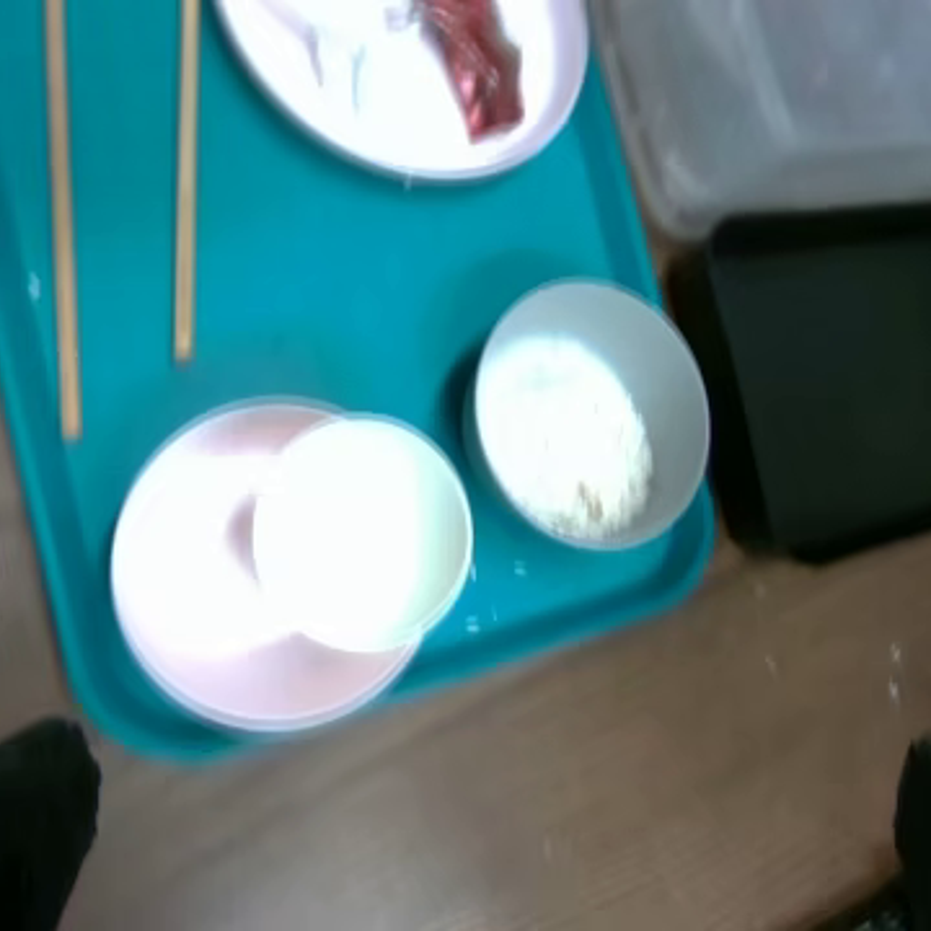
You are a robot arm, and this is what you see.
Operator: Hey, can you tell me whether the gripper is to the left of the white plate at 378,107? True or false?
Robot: false
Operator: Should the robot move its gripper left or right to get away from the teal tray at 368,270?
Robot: right
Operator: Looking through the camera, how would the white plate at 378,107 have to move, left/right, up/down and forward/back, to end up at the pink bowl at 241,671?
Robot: left 4 cm, then down 25 cm, then back 8 cm
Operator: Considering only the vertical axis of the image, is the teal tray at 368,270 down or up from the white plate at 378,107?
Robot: down
